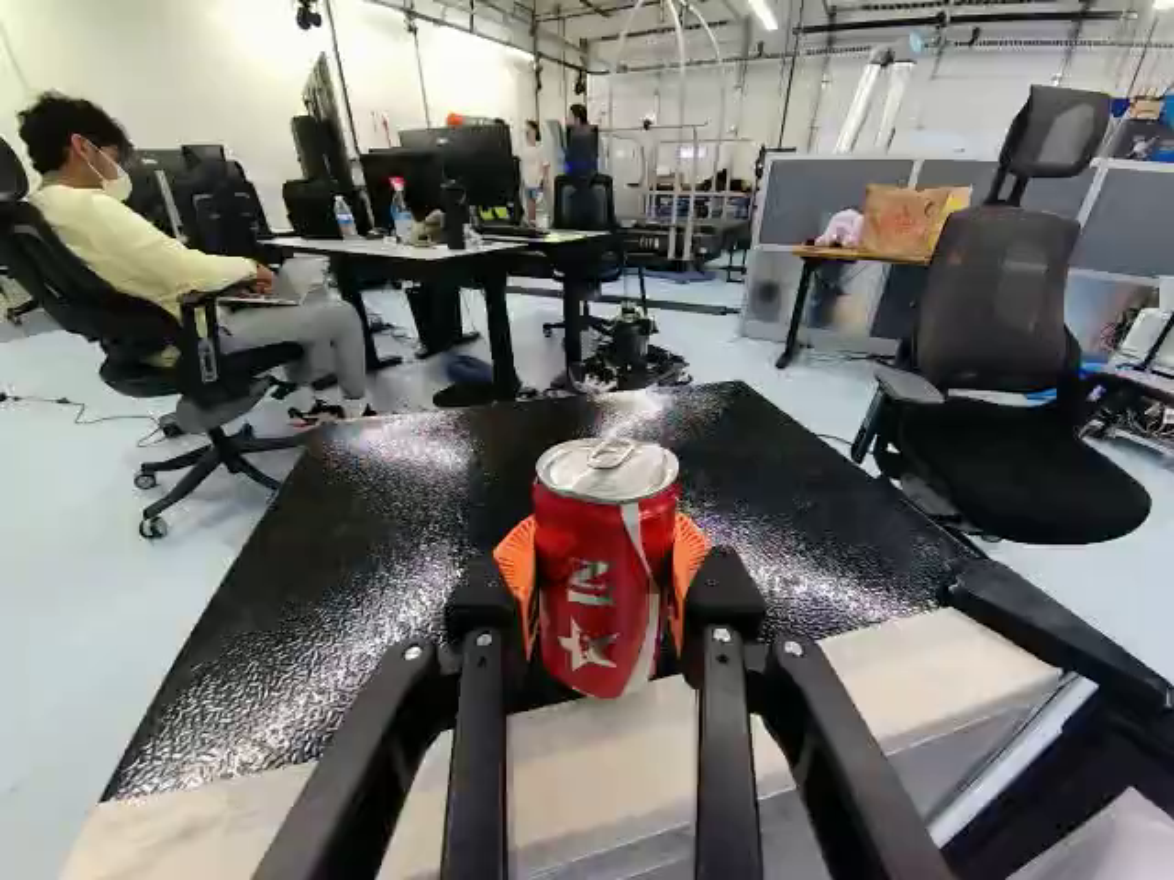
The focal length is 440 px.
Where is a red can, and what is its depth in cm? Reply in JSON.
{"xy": [606, 494], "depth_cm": 14.9}
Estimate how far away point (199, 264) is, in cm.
115.4
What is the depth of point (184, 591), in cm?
125.9
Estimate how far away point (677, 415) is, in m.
0.449
